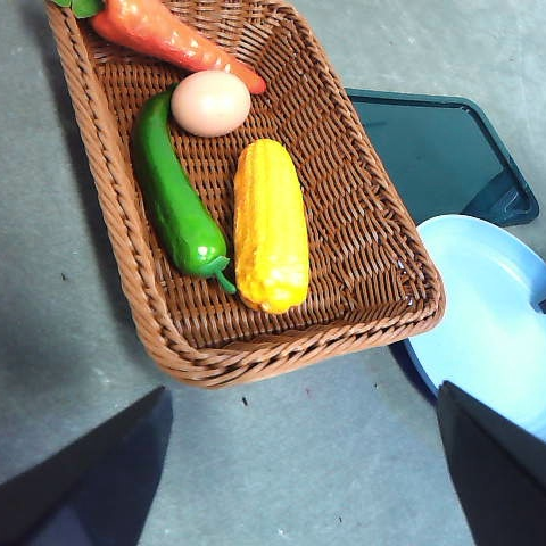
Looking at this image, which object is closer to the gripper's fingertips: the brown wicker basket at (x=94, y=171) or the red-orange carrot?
the brown wicker basket

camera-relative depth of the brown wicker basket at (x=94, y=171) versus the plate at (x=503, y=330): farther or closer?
closer

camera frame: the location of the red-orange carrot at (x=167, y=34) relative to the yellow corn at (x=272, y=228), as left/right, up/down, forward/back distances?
0.072 m left, 0.132 m up, 0.038 m forward

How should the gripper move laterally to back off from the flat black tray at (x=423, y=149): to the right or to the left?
left

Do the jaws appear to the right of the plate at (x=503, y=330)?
no

